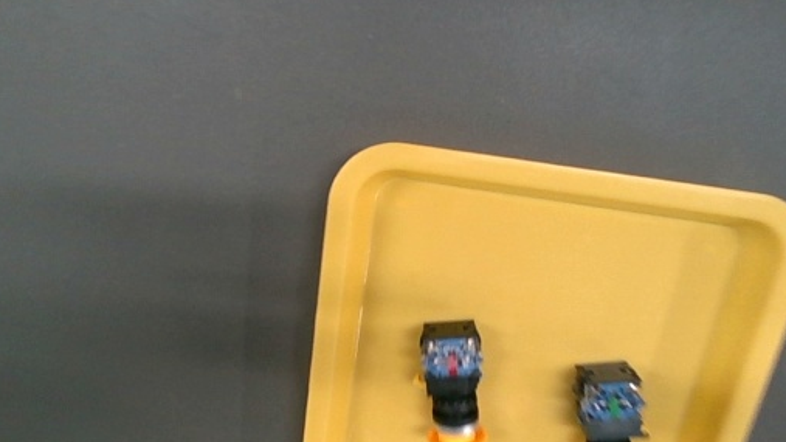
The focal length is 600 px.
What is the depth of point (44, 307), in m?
0.411
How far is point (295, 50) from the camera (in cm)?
34.3
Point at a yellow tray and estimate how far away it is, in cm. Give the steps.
Pixel: (572, 267)
Endpoints: (312, 372), (748, 434)
Span in pixels = sqrt((748 - 312)^2 + (434 - 372)^2) = 440 px
True span ≈ 26.4 cm
Distance from the camera = focal length * true span / span in pixels = 600 * 26.4 / 440 = 36.0 cm
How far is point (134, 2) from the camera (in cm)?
34.4
